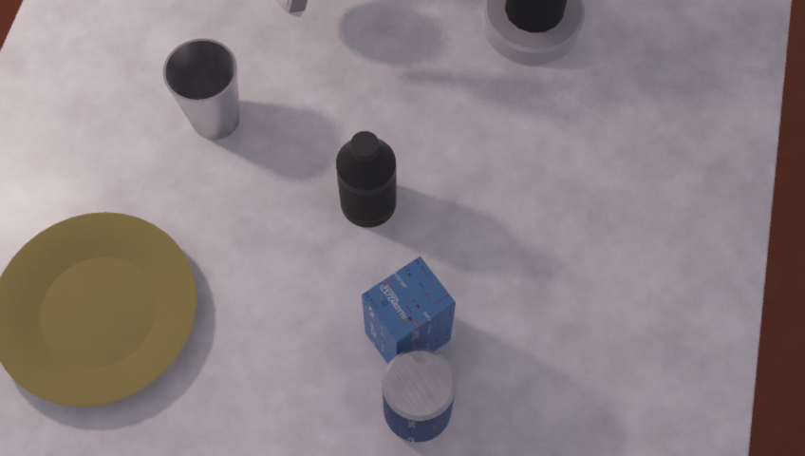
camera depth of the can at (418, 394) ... 1.034 meters
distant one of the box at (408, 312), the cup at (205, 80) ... The cup
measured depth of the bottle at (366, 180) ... 1.125 meters
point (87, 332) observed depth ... 1.169 meters
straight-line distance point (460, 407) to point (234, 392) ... 0.248 meters
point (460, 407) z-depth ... 1.141 meters
